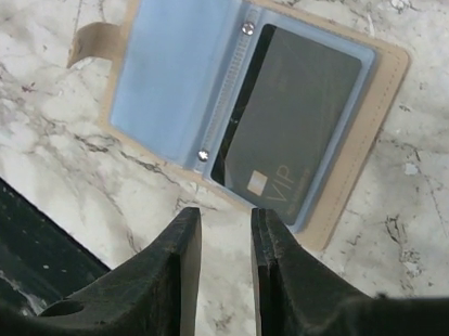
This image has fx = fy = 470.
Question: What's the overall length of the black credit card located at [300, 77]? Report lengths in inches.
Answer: around 3.4 in

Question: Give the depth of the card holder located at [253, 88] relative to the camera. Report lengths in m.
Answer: I'd estimate 0.237 m.

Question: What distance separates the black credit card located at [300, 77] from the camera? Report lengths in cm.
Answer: Close to 22.0 cm.

